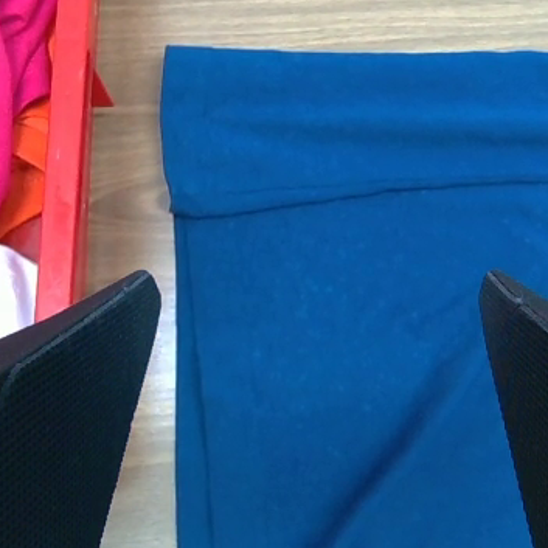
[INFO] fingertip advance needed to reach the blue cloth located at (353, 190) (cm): 14.0
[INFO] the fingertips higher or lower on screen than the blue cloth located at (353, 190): lower
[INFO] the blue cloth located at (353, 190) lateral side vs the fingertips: right
